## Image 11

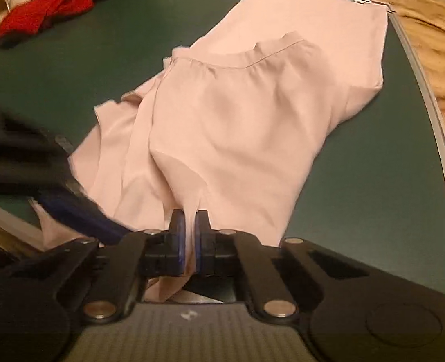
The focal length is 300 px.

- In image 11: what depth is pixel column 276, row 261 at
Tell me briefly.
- It's 86 mm away.
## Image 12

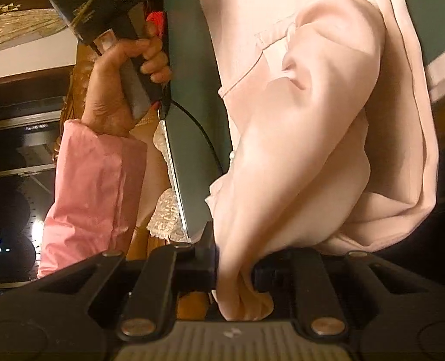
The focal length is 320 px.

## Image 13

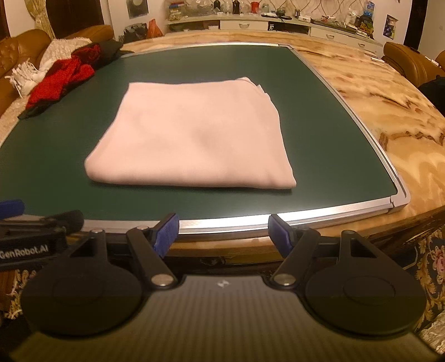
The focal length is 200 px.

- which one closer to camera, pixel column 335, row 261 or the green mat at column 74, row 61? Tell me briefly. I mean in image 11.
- Pixel column 335, row 261 is closer to the camera.
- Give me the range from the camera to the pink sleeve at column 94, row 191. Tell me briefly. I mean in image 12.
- Estimated at 370 mm.
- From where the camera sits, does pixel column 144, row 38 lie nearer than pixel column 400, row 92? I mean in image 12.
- No.
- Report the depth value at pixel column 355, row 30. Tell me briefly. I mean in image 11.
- Roughly 367 mm from the viewpoint.
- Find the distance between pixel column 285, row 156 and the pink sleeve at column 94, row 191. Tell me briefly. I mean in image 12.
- Straight line: 331 mm.
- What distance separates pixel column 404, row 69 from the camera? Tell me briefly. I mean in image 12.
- The depth is 122 mm.
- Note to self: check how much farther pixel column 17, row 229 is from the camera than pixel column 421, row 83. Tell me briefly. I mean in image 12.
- Around 2695 mm, I think.
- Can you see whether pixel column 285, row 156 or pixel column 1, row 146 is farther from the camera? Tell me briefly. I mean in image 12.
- My answer is pixel column 1, row 146.
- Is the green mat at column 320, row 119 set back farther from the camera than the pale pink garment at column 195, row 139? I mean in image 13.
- Yes.
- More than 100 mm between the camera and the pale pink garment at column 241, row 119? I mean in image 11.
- Yes.
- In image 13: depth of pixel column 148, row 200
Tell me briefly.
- Maybe 208 mm.
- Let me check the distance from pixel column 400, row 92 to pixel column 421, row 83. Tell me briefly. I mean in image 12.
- About 12 mm apart.
